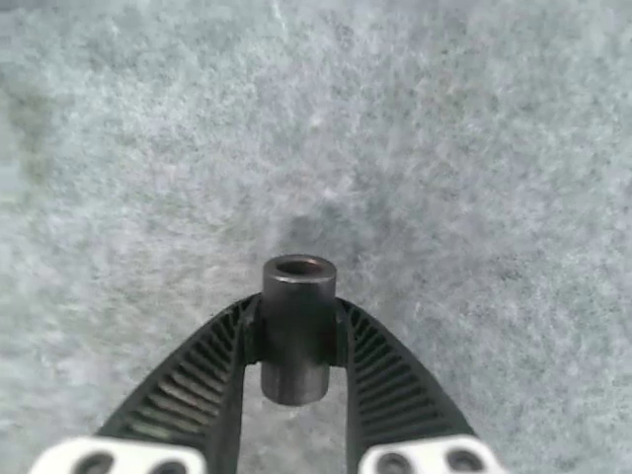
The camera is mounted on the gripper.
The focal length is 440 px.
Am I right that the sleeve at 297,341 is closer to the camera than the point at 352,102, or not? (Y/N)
Y
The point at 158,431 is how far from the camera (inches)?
Maybe 3 in.
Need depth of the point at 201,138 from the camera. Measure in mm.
I'd estimate 136 mm.
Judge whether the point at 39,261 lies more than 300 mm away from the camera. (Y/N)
N
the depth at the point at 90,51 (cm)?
Approximately 13 cm.
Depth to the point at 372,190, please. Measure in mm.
Roughly 142 mm.
